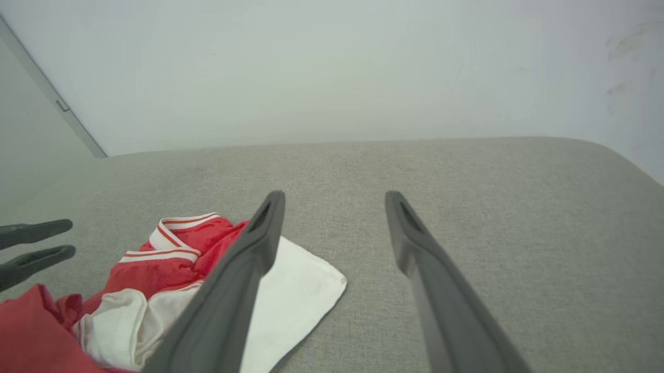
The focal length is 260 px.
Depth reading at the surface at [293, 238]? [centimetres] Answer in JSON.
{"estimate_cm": 29.0}

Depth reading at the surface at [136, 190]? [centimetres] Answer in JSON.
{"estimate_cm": 42.5}

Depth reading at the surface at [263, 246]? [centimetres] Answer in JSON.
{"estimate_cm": 8.1}

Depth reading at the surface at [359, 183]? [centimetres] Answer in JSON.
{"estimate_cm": 35.5}

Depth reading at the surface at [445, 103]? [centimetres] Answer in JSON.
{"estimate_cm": 54.5}

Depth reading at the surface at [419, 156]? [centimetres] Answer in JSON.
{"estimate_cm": 39.4}

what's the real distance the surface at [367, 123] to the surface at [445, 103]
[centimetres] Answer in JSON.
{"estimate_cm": 17.6}

